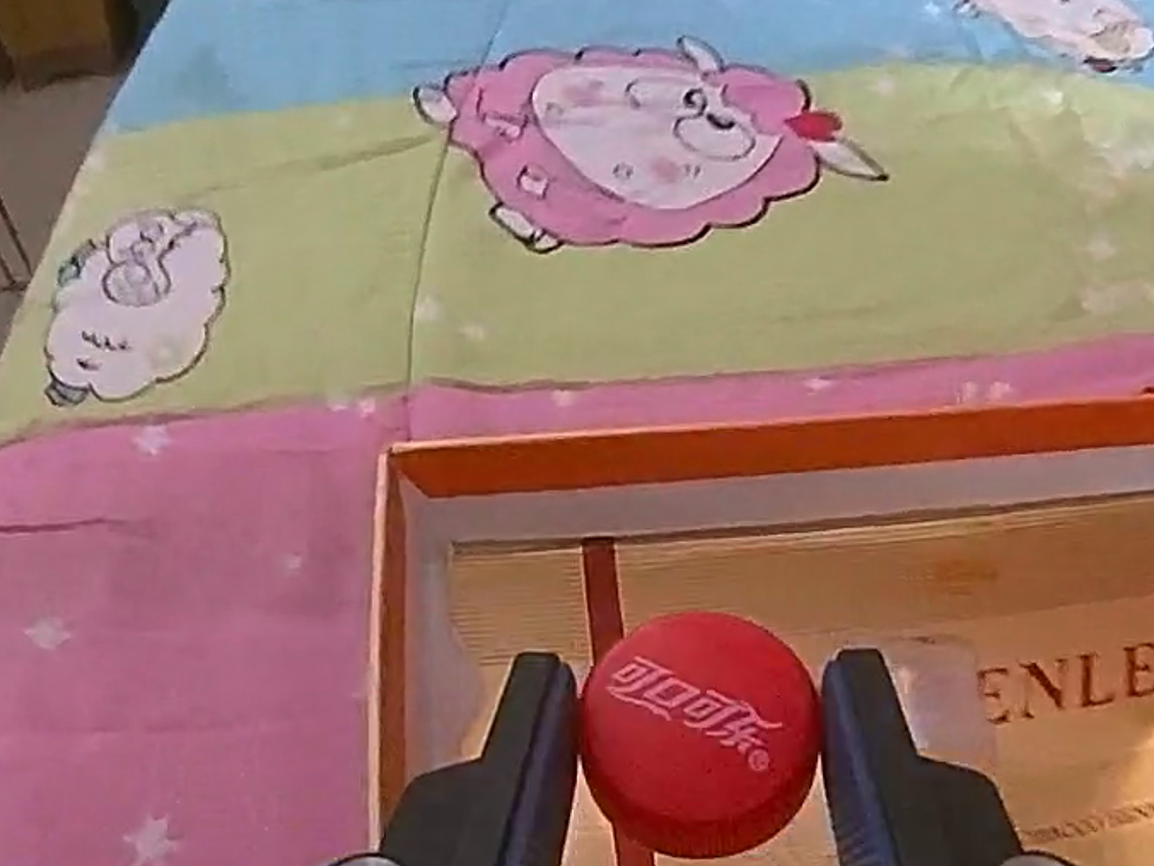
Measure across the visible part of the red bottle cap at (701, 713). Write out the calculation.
Actual size ~ 3.0 cm
Opposite edges: (701, 612), (701, 860)
Size in pixels = 860 - 612 = 248 px
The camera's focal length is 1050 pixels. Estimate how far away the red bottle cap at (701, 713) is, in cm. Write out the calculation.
Distance from the camera = focal length * actual size / size in pixels = 1050 * 3.0 / 248 = 12.7 cm
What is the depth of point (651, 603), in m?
0.20
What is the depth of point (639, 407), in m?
0.23
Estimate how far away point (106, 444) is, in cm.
20.9
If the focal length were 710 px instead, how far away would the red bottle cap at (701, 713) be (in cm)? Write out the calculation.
Distance from the camera = focal length * actual size / size in pixels = 710 * 3.0 / 248 = 8.6 cm
